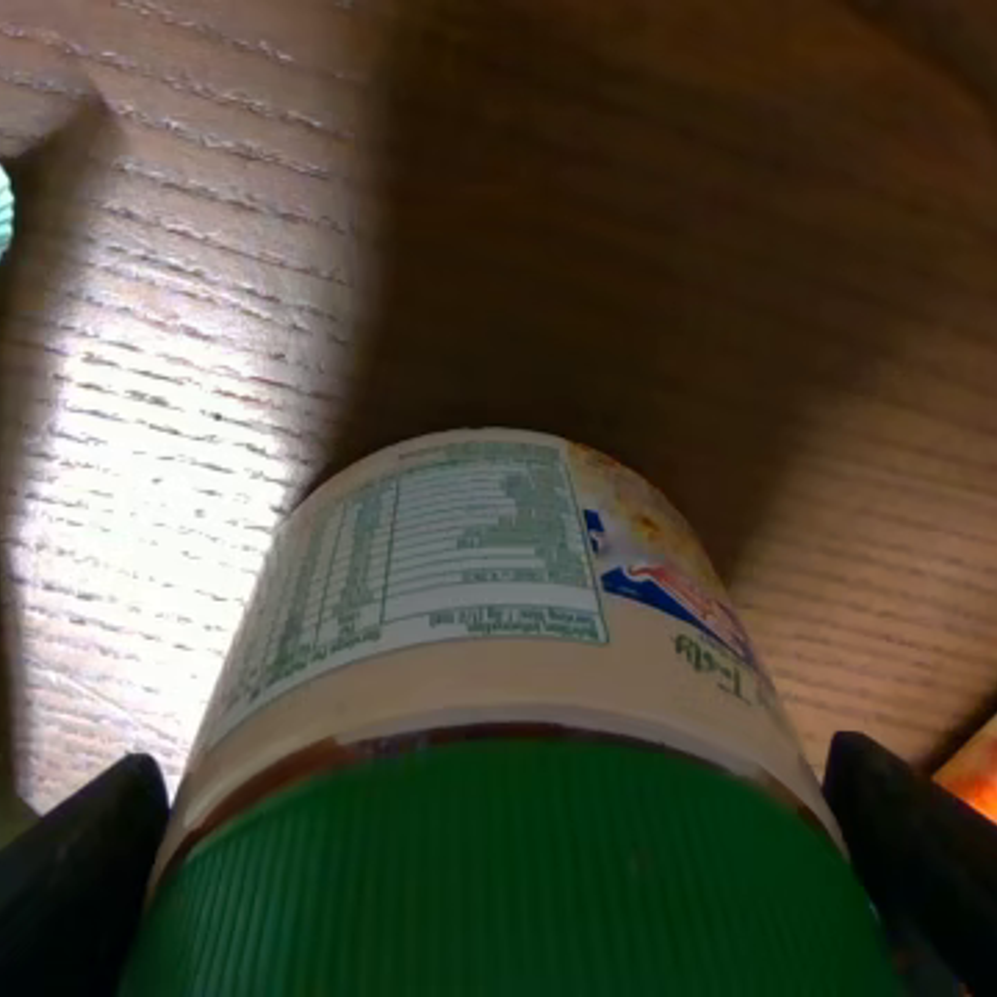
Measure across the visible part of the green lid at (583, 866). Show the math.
Physical size ≈ 5.5 cm
Opposite edges: (177, 869), (845, 865)
Size in pixels = √((845 - 177)² + (869 - 865)²) = 668 px
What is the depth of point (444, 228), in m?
0.11
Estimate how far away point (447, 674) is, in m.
0.08
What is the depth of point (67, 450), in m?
0.12
